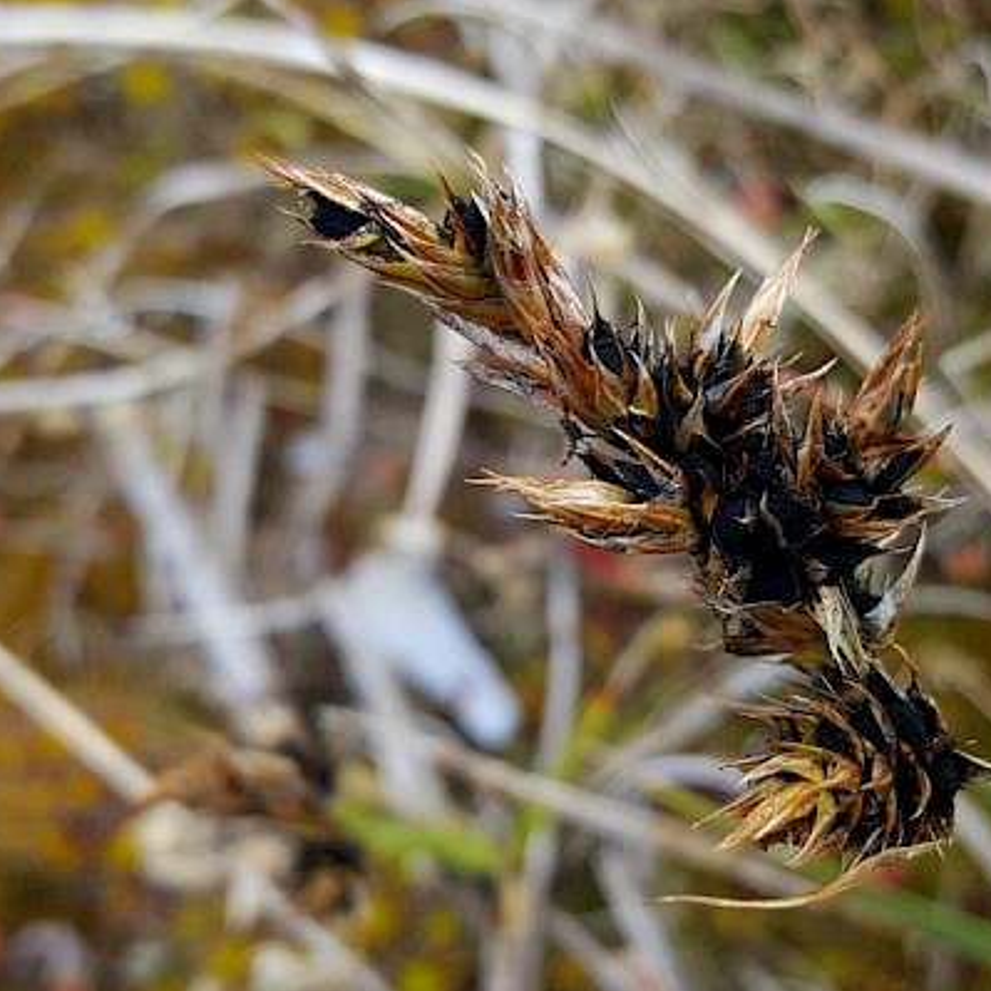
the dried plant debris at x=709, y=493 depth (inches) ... 2
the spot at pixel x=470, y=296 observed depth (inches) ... 2
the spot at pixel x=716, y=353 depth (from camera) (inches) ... 2
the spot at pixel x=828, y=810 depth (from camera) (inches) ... 2
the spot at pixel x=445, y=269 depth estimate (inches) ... 2
